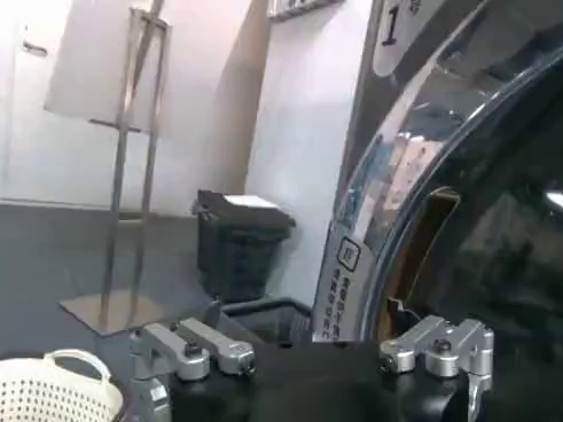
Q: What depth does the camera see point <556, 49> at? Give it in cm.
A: Estimated at 18.1cm.
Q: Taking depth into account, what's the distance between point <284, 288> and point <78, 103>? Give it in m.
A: It comes to 1.114m.
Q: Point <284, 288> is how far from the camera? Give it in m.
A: 1.774m.
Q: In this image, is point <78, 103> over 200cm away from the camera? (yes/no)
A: no
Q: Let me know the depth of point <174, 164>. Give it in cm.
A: It's roughly 330.0cm from the lens.
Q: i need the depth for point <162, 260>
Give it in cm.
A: Around 215.8cm.
